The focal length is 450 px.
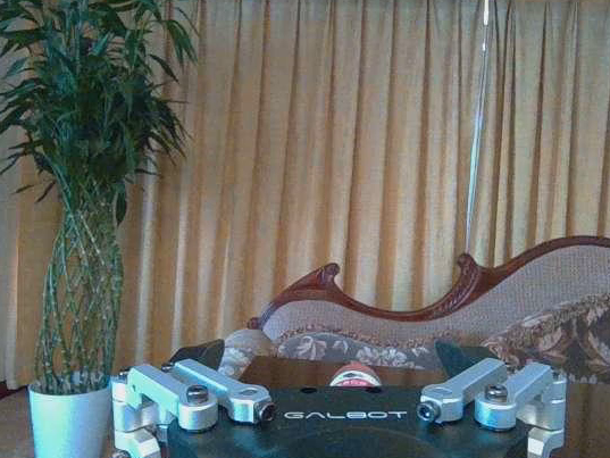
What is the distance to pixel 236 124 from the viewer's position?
247.0 cm

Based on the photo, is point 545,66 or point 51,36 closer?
point 51,36

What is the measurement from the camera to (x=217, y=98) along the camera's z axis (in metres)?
2.48

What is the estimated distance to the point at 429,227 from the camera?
93.35 inches

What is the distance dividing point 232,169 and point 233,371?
1366 millimetres

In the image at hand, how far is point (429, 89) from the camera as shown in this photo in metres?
2.40

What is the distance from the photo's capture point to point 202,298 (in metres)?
2.47

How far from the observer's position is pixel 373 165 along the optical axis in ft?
7.90

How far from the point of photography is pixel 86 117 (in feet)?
5.67

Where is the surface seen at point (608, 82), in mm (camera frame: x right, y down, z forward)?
(1607, -776, 2363)

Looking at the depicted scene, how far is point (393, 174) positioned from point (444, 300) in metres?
0.81

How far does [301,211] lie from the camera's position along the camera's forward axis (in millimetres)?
2434

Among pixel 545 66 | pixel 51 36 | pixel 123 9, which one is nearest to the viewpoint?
pixel 51 36

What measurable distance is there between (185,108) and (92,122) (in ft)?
2.60

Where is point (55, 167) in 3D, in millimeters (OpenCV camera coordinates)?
(-978, -240, 1757)

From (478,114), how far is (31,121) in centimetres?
211.2

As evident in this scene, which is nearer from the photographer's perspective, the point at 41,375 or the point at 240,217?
the point at 41,375

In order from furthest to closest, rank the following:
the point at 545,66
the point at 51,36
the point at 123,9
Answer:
the point at 545,66
the point at 123,9
the point at 51,36

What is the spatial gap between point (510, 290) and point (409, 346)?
1.687 ft

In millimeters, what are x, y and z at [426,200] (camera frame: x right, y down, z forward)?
(647, -151, 2382)

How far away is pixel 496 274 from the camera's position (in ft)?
6.10

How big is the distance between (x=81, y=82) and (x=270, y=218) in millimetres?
1113

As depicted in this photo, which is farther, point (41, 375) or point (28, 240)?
point (28, 240)
